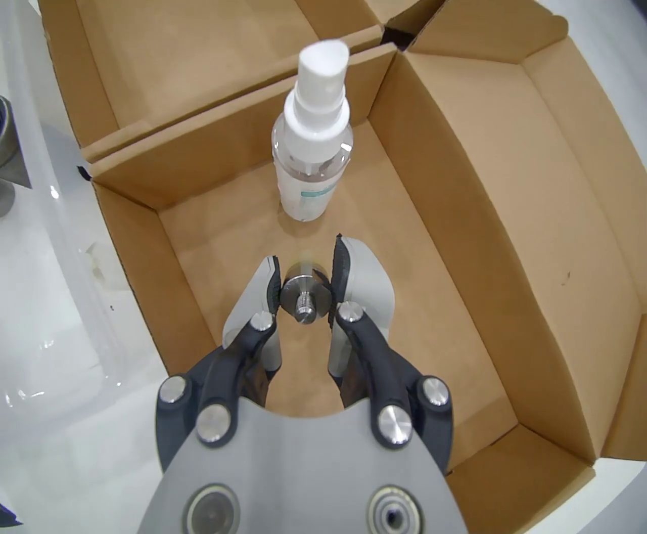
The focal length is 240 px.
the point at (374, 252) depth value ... 20.9 centimeters
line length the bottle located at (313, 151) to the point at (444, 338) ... 19.3 centimeters
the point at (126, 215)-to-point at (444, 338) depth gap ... 5.0 centimeters
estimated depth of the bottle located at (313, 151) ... 10.1 centimeters
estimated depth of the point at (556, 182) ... 19.9 centimeters
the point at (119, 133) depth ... 14.1 centimeters
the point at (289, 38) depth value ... 22.2 centimeters
